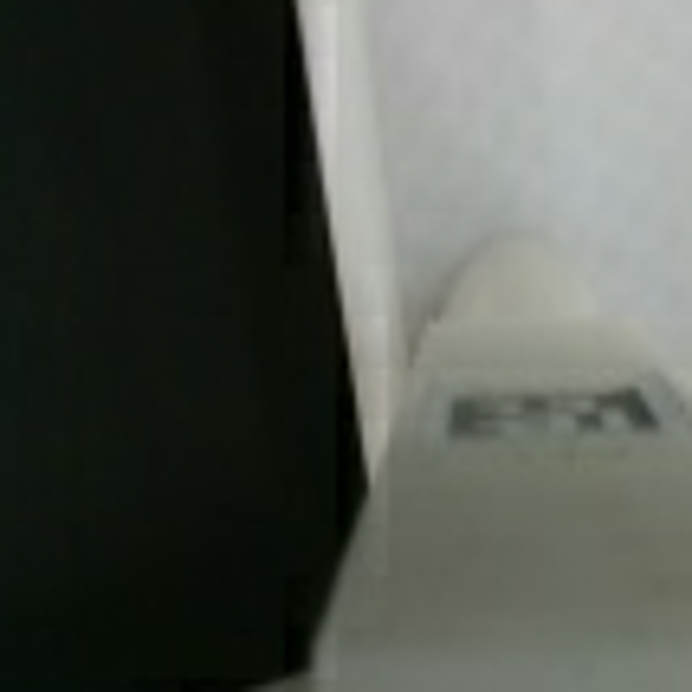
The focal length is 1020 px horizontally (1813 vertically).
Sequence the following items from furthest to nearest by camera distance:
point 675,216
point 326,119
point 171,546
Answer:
point 171,546, point 675,216, point 326,119

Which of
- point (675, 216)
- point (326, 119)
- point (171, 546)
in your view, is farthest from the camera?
point (171, 546)

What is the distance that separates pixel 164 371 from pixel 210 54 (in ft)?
0.114

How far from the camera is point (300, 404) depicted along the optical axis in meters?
0.195

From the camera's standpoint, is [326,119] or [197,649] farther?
[197,649]

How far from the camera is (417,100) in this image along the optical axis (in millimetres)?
181

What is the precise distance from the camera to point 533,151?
181mm

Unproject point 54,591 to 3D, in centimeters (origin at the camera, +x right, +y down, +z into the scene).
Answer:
(-5.5, 2.7, 20.7)

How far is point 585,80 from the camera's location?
0.178 m

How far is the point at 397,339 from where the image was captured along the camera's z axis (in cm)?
18.3

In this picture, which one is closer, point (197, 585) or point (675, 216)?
point (675, 216)

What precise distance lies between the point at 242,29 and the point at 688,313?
8.5 cm

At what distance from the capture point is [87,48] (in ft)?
0.613

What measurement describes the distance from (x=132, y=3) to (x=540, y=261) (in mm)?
75

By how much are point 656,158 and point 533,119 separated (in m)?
0.023

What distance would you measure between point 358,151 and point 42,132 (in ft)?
0.189

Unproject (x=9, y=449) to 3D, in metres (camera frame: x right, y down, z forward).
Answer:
(-0.062, 0.011, 0.202)

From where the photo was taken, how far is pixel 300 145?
18.7 cm

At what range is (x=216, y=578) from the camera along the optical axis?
203mm

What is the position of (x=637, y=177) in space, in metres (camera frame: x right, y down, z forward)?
(0.052, -0.017, 0.180)

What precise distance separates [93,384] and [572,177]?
91mm

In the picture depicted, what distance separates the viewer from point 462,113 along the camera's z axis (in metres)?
0.181
